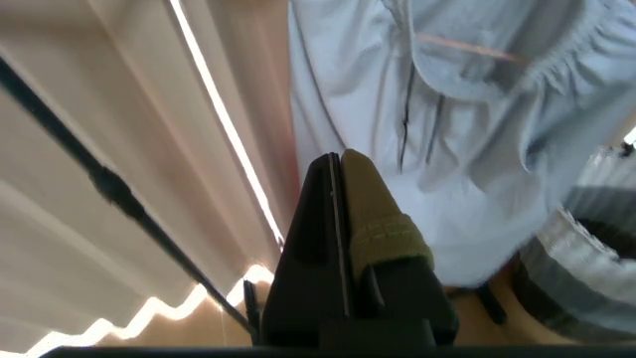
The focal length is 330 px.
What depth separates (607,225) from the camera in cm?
100.4

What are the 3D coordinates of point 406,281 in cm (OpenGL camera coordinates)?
(2.2, -2.4, -7.6)

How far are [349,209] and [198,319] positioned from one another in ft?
4.06

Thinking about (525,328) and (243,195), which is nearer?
(243,195)

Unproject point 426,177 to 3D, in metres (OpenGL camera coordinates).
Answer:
(0.204, 0.003, -0.591)

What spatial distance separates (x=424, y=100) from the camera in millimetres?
450

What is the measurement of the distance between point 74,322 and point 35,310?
163 mm

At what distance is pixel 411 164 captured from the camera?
56.8 centimetres

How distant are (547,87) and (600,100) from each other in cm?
6.4

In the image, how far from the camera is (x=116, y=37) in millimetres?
512

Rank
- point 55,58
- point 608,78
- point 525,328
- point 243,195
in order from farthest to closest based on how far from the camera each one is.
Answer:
point 525,328
point 243,195
point 55,58
point 608,78

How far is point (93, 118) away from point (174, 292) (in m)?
0.76

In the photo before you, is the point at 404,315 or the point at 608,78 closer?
the point at 404,315

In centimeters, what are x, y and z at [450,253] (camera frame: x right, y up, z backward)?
(27.2, -14.6, -64.8)

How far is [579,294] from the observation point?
2.615ft

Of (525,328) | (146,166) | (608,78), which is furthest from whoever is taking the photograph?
(525,328)

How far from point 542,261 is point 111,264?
1.12 metres

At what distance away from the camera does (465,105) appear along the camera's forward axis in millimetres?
428

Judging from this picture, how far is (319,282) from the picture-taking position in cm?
7.8

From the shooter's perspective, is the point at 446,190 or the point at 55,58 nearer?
the point at 55,58

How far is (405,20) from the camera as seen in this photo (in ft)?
1.27

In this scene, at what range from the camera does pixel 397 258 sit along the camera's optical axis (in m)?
0.08

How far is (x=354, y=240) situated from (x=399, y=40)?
15.58 inches
